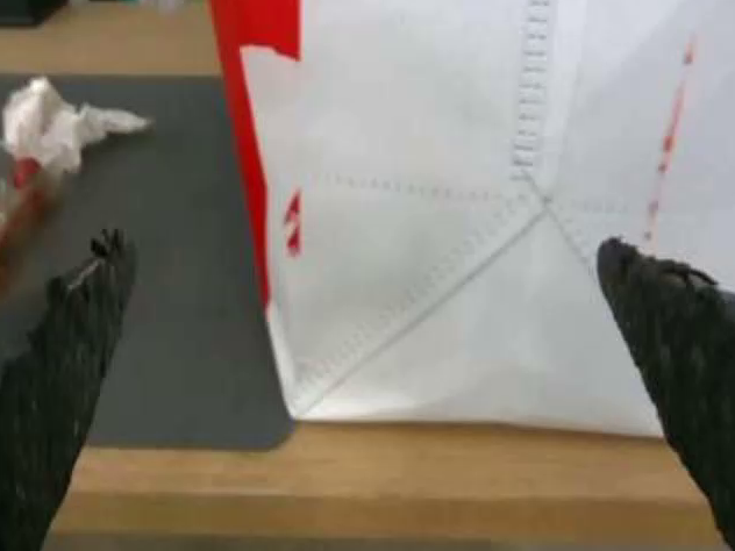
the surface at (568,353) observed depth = 9.9 in
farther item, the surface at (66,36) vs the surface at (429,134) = the surface at (66,36)
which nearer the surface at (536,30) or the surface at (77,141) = the surface at (536,30)
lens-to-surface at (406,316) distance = 9.8 in
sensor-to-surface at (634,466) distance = 10.6 in
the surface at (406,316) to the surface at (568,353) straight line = 2.8 in
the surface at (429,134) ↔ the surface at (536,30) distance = 1.8 in
